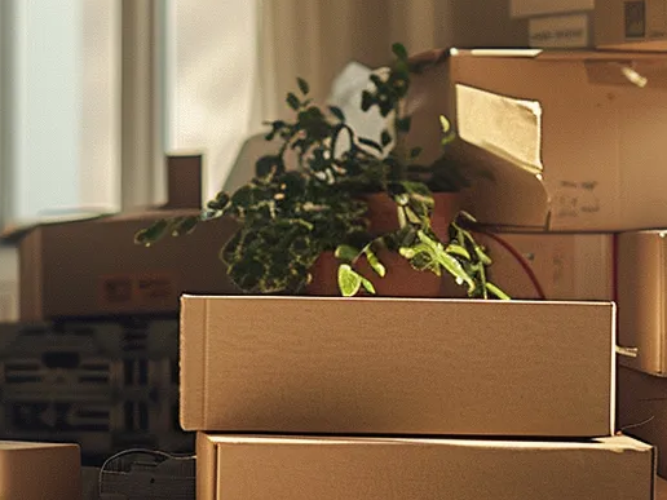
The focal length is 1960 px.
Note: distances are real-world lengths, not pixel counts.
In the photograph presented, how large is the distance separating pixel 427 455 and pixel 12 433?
1.26 m

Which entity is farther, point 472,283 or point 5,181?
point 5,181

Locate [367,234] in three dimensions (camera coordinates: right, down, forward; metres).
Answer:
(0.05, -0.02, 2.65)

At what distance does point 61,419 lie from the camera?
3278 millimetres

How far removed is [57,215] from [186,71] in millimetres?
519

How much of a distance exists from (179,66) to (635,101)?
5.97 ft

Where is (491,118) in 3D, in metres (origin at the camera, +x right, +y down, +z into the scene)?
(0.22, -0.18, 2.70)

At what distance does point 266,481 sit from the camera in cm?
225

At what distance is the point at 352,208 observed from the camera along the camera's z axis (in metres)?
2.67

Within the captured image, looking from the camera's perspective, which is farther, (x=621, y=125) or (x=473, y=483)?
(x=621, y=125)

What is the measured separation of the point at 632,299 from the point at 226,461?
68 centimetres

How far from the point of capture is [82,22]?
4644mm

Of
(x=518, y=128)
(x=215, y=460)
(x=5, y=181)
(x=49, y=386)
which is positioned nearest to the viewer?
(x=215, y=460)

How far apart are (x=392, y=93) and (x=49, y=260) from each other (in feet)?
3.12

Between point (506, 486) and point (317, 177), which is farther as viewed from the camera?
point (317, 177)

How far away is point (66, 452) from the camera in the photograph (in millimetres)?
2552

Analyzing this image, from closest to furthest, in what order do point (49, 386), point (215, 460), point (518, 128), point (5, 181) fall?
point (215, 460), point (518, 128), point (49, 386), point (5, 181)

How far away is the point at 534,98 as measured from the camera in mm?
2746

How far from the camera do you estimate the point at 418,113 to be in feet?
9.66

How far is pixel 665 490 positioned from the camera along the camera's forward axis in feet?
8.50

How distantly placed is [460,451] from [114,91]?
8.10ft

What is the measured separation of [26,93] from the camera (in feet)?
15.6

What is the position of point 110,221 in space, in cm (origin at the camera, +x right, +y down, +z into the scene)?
(-40, -5, 350)
